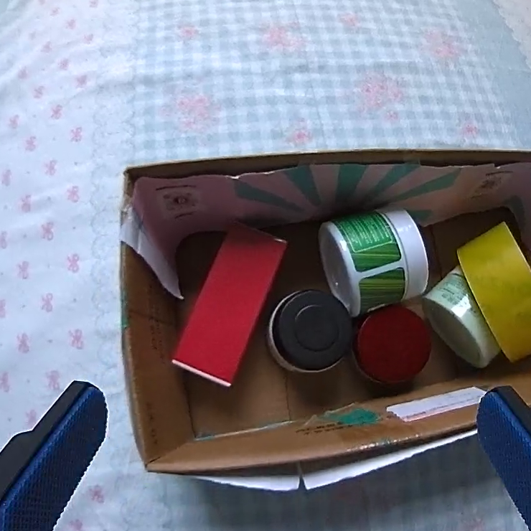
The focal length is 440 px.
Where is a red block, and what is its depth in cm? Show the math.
Pixel: (219, 326)
Opposite edges: (199, 374), (259, 231)
Size in the image = sqrt((259 - 199)^2 + (374 - 231)^2) = 155 px
Physical size: about 10.3 cm
Distance = focal length * physical size / size in the image = 440 * 10.3 / 155 = 29.2 cm
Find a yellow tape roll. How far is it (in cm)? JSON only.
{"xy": [514, 306], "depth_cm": 25.5}
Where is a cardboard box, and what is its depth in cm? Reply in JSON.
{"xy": [179, 413], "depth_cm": 26.8}
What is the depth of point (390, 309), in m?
0.295
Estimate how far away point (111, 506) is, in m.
0.273
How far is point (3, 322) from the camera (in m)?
0.301
